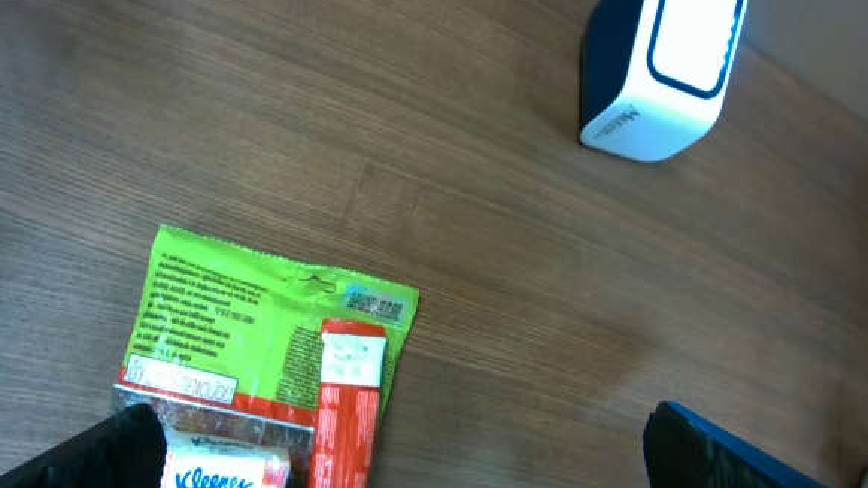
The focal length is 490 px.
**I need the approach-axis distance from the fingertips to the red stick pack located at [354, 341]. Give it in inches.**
About 5.2 inches.

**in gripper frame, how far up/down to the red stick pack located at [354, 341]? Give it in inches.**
2.9 inches down.

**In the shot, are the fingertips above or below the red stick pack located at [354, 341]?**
Below.

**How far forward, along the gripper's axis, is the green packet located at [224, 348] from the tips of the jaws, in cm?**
About 11.5 centimetres.

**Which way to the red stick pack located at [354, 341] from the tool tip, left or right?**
Left.

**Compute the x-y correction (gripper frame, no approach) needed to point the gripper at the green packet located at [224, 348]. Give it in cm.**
8.6 centimetres left / 6.6 centimetres down.

